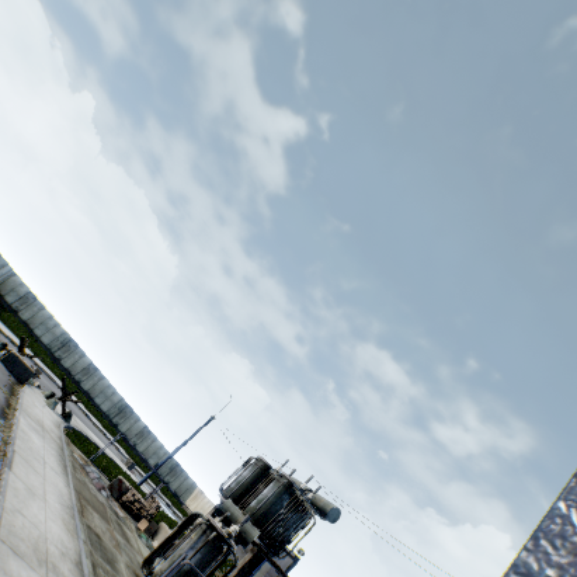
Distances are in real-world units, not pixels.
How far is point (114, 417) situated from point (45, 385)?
25.6 meters

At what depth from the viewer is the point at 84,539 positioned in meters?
11.8

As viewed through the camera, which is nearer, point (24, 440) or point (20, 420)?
point (24, 440)

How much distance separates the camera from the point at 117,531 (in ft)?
52.1

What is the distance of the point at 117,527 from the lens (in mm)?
16406

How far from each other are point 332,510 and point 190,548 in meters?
9.23

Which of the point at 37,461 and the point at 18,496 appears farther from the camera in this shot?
the point at 37,461

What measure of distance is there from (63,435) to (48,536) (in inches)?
507

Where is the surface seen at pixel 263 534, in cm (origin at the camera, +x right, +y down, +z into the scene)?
(-119, 1084, 1874)

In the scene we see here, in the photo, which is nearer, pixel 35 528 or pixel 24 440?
pixel 35 528

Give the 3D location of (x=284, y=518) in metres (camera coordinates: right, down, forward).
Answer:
(-0.28, 10.35, 19.20)

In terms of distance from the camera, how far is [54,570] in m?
8.52

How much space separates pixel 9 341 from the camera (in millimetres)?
31550

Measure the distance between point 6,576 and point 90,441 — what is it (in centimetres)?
2463

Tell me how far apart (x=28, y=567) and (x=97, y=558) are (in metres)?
4.54

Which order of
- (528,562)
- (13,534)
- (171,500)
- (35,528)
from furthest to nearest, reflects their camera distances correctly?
(171,500) → (35,528) → (13,534) → (528,562)

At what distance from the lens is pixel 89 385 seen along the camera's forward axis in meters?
53.2

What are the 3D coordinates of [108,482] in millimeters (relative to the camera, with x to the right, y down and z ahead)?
(-9671, 10406, 22415)

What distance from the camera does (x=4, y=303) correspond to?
161 feet

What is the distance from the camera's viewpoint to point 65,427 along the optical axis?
2465cm

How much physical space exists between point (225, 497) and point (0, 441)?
11.9 meters

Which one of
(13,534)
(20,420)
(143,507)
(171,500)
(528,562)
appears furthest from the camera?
(171,500)

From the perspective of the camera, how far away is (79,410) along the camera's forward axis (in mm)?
38432
